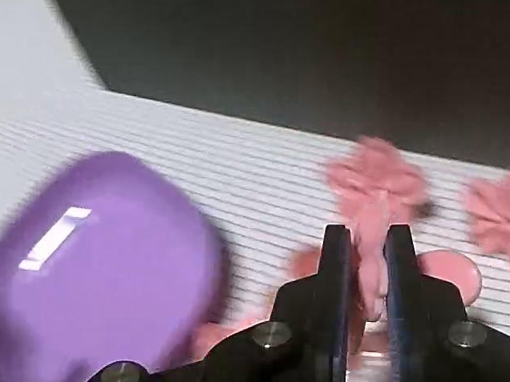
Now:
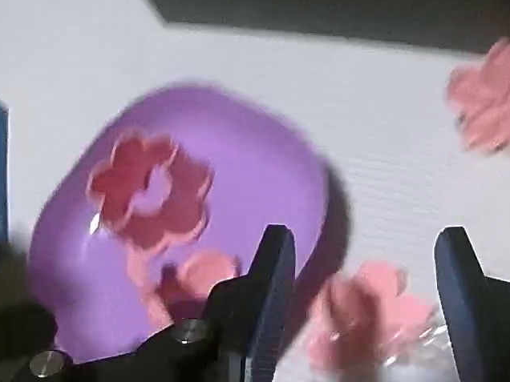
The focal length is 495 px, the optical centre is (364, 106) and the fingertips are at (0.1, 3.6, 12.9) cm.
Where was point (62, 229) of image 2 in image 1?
out of view
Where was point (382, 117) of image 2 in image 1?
[269, 194]
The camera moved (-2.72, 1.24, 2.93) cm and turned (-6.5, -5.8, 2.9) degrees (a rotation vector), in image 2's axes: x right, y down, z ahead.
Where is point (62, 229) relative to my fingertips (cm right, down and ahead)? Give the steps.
Same point in image 1: out of view, so can't triangulate
Estimated depth ≈ 19.5 cm
Right of the camera ≈ -14.1 cm
Down from the camera ≈ 5.7 cm
From the fingertips = (right, down, depth) − fingertips = (-14.1, 5.7, 19.5) − (0.1, 3.6, 12.9) = (-14.2, 2.1, 6.6) cm
If I closed now, would that point be between the fingertips? no
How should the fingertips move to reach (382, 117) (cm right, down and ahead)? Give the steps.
Same point in image 1: (269, 194)
Lens distortion: small
Without the rotation = (269, 194) rotated by (6.5, 5.8, -2.9) degrees = (324, 139)
Shift in x = 324 − 382 = -58 px
Pixels from centre = 324 − 364 = -40 px
Depth = (focal length × move right − pixels from centre × move ahead) / shift = (495 × (-2.72) − (-40) × 2.93) / (-58) = (-1346.4 − (-117.2)) / (-58) = -1229.2 / (-58) = 21.2 cm
Right of the camera = (x − centre x) × depth / focal length = (382 − 364) × 21.2 / 495 = 0.8 cm
Down from the camera = (y − centre y) × depth / focal length = (117 − 106) × 21.2 / 495 = 0.5 cm
From the fingertips = (right, down, depth) − fingertips = (0.8, 0.5, 21.2) − (0.1, 3.6, 12.9) = (0.7, -3.1, 8.3) cm
If I closed now, would that point be between the fingertips? no
